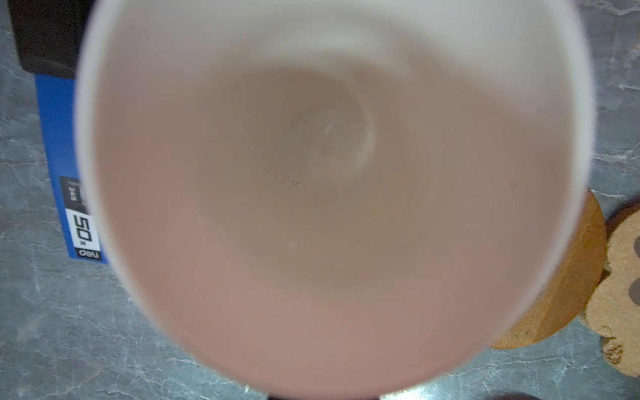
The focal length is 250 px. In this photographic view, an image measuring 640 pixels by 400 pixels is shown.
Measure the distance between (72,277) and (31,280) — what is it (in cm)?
2.7

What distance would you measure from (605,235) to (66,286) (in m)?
0.337

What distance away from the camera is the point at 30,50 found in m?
0.098

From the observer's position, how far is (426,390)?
168 mm

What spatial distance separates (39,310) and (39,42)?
16.4 cm

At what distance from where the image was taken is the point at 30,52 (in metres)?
0.098

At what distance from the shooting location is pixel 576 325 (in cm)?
16.3

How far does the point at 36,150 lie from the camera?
6.10 inches

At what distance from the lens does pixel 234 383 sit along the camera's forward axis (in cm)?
16.9

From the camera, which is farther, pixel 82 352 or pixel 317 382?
pixel 82 352

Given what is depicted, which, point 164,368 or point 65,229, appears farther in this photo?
point 164,368

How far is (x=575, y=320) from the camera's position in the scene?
16.2cm

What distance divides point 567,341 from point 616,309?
33 millimetres

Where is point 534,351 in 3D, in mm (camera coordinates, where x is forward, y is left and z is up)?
(165, -144, -95)

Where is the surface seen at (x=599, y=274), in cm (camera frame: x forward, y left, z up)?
(14.8, -16.8, -4.2)

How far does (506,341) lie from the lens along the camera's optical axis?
153mm

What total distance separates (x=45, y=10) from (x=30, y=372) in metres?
0.217

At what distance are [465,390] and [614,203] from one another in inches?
5.78

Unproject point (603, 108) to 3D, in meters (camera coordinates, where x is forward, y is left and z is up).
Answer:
(0.148, -0.169, 0.051)

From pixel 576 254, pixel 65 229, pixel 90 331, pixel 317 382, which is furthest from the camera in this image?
pixel 90 331

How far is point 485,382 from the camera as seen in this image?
16.8 cm

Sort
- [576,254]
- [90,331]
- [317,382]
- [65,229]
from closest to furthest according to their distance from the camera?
[317,382], [65,229], [576,254], [90,331]

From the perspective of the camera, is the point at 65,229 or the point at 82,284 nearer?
the point at 65,229
